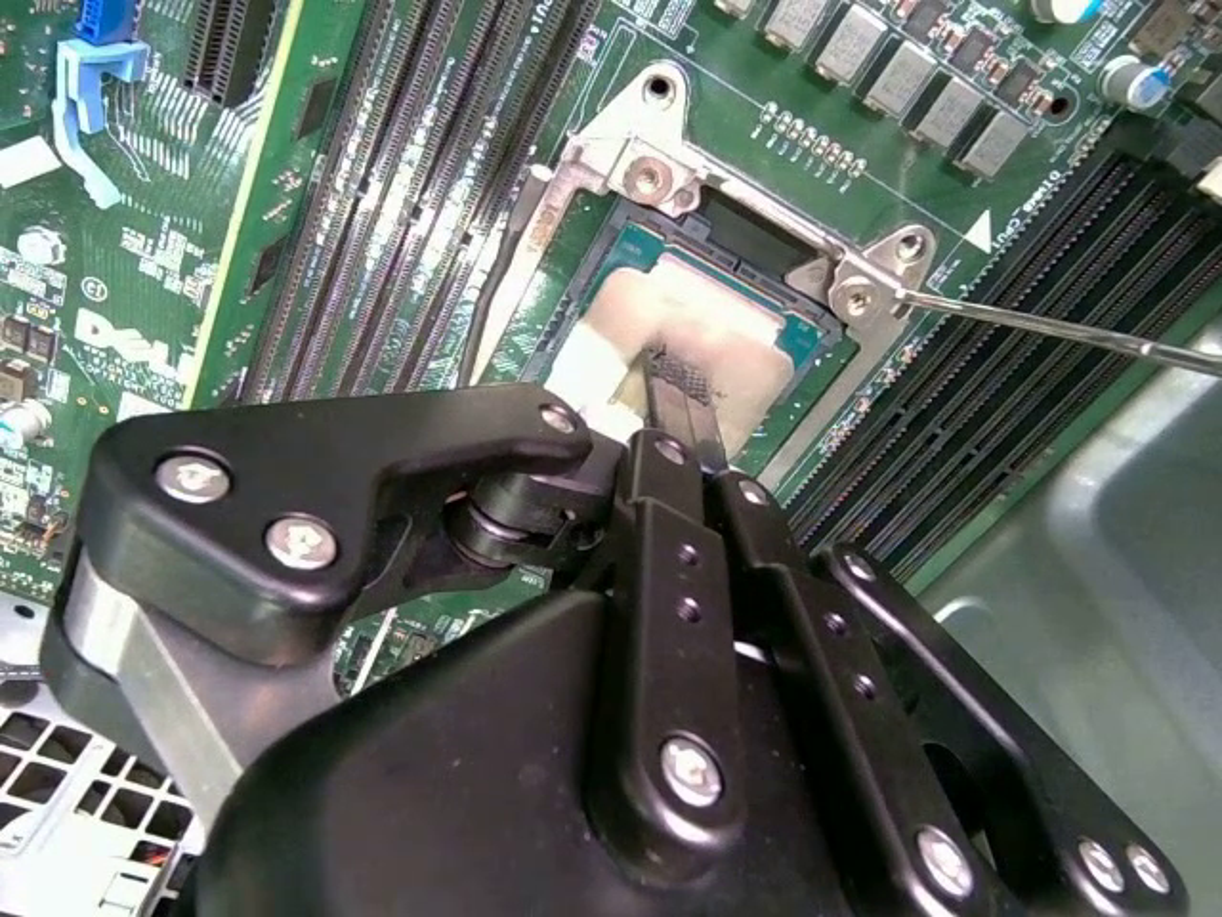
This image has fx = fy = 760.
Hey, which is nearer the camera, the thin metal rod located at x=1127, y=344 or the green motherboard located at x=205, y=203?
thin metal rod

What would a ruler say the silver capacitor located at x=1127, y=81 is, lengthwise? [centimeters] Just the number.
1.1

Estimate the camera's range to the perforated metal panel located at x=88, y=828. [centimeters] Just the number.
22.4

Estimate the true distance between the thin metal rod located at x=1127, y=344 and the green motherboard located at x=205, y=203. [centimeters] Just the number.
15.8

